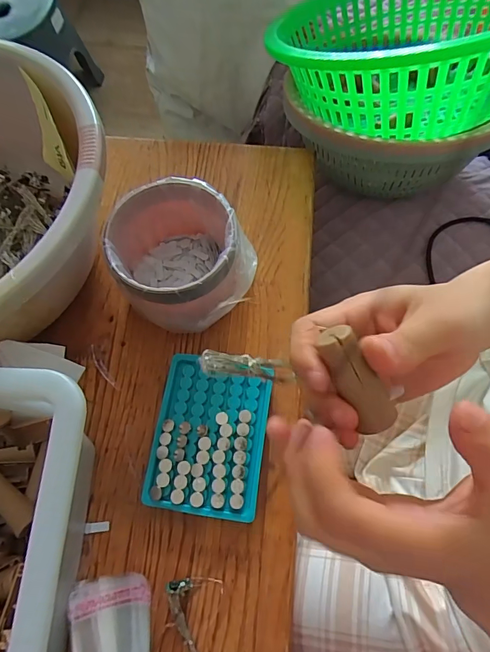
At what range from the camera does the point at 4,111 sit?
1.459 feet

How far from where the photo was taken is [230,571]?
0.330 metres

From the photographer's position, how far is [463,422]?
0.524ft

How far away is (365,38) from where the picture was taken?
0.576 m

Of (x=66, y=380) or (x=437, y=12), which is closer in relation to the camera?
(x=66, y=380)

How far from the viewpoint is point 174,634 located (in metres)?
0.311

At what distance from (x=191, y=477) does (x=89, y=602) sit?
11.9 centimetres

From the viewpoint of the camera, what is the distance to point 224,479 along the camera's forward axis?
338 mm

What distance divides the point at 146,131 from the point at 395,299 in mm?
1218

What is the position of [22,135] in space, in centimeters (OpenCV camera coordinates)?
(-25.8, -22.1, 47.0)

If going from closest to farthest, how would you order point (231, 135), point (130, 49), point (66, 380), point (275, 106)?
point (66, 380)
point (275, 106)
point (231, 135)
point (130, 49)

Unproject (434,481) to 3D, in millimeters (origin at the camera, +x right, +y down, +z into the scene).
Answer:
(163, 134, 349)

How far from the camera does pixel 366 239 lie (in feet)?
1.774

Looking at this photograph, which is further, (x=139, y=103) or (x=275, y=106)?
(x=139, y=103)

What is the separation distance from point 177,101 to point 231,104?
5.32 inches

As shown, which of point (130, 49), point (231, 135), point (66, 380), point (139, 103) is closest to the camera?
point (66, 380)

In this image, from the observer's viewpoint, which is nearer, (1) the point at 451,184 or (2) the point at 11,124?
(2) the point at 11,124

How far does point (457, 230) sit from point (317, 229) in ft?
0.596

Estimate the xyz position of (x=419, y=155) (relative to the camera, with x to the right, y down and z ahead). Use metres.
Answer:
(0.187, -0.183, 0.434)

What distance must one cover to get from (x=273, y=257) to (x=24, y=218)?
10.13 inches

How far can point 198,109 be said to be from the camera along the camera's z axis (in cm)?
85.5

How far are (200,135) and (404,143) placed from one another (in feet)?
2.163

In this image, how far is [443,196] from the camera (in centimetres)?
55.2
